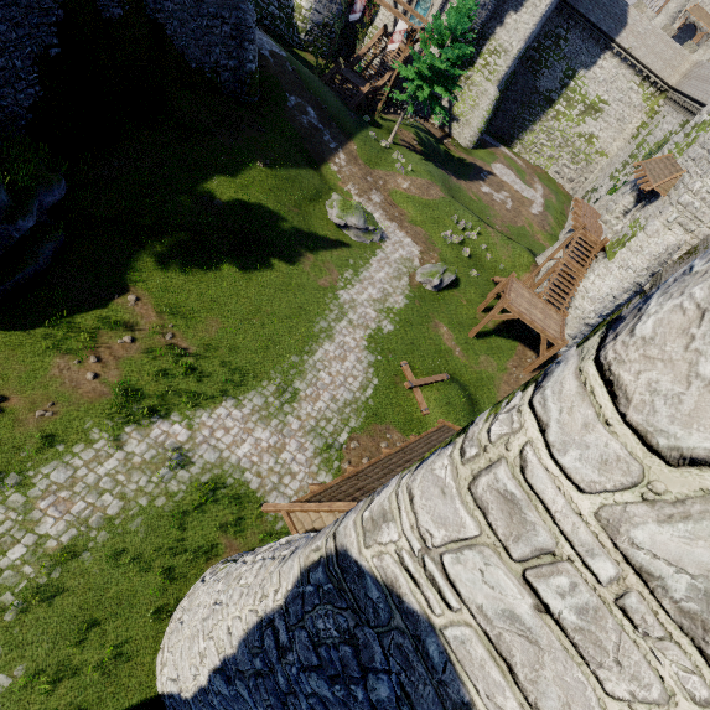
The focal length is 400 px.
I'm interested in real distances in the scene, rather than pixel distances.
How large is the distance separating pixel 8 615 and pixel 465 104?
51.2 meters

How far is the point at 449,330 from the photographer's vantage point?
23.0 meters

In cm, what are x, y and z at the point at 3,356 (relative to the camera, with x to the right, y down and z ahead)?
(-1048, 6, 1202)

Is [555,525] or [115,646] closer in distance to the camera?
[555,525]

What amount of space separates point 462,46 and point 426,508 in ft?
116

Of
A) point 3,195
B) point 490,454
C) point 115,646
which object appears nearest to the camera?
point 490,454

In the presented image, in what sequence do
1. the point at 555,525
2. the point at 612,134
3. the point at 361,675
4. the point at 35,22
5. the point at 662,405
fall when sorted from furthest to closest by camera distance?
the point at 612,134 > the point at 35,22 > the point at 361,675 > the point at 555,525 > the point at 662,405

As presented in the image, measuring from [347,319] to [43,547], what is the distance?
1409cm

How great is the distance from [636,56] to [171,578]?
59.6 m

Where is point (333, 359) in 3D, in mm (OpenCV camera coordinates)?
(-932, 249, 17821)

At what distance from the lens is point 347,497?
8.24 m

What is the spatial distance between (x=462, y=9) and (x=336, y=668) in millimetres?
36710

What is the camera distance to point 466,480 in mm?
2450

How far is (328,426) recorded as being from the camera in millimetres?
15574

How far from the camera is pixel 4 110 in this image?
14.4m

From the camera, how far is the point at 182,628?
857 cm

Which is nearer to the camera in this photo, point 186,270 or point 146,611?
point 146,611

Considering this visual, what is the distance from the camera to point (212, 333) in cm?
1579

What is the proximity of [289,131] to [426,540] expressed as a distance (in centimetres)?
2866

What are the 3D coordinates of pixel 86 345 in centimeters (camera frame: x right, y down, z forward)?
(-889, -31, 1332)

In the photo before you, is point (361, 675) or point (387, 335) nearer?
point (361, 675)

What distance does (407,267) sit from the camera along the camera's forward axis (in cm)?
2533

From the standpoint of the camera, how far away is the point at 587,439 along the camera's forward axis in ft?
5.94
